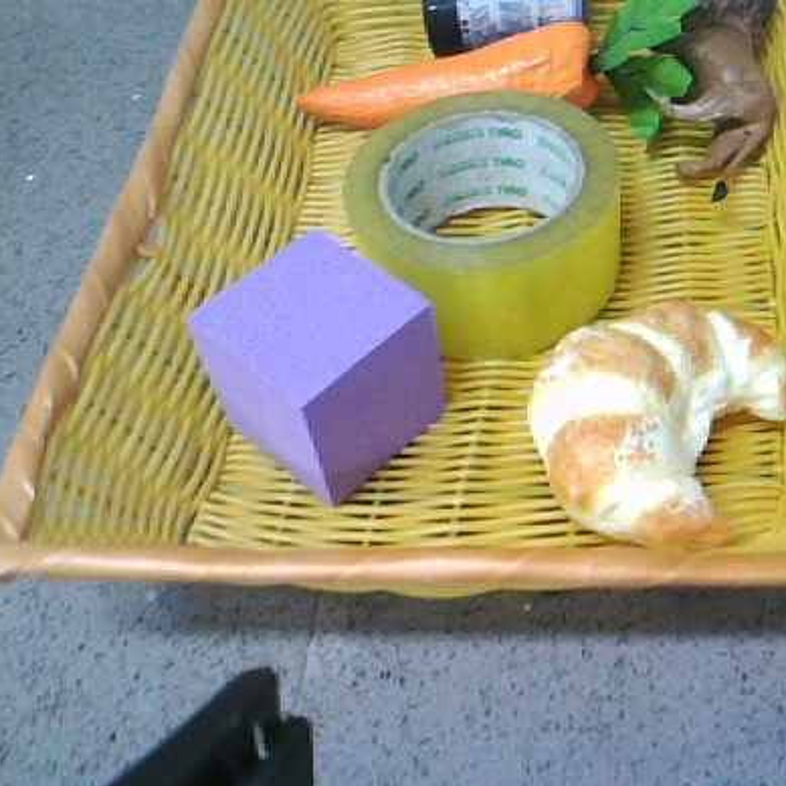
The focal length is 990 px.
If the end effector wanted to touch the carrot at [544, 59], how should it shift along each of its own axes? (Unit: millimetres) The gripper should go 2 millimetres right, 82 millimetres up and 390 millimetres forward.
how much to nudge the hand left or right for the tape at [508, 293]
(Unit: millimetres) 12 millimetres left.
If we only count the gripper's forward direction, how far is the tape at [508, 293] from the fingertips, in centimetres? 27.0 centimetres in the pointing direction.
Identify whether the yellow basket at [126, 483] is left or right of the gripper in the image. I'd say left.
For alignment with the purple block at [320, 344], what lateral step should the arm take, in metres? Something like 0.072 metres left.
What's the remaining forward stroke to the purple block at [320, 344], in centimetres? 21.7 centimetres forward.
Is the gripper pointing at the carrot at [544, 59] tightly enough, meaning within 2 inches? no
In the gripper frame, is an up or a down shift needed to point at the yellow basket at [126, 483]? Move down.
